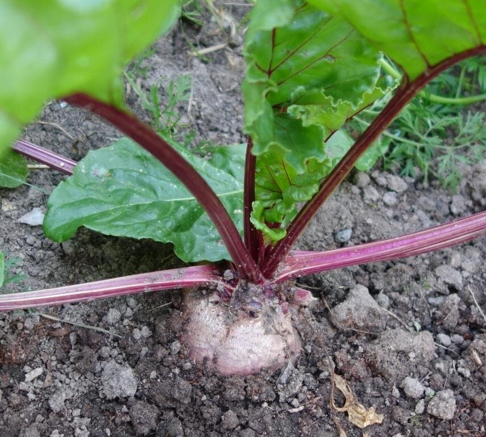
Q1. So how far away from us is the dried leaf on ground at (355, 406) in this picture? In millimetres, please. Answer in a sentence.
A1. The dried leaf on ground at (355, 406) lies at roughly 498 mm from the camera.

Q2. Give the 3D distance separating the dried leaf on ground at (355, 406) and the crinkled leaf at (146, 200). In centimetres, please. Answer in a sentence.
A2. The actual distance between the dried leaf on ground at (355, 406) and the crinkled leaf at (146, 200) is close to 18.6 cm.

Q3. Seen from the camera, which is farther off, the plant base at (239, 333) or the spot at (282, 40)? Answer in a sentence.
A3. From the camera's viewpoint, the farther of the plant base at (239, 333) and the spot at (282, 40) is the plant base at (239, 333).

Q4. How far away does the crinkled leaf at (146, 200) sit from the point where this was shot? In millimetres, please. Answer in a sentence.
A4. The crinkled leaf at (146, 200) lies at roughly 515 mm from the camera.

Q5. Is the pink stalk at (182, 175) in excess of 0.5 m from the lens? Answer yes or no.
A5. No.

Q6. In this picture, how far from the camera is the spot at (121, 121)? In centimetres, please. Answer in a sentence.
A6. Seen from the camera, the spot at (121, 121) lies at a depth of 35.3 cm.

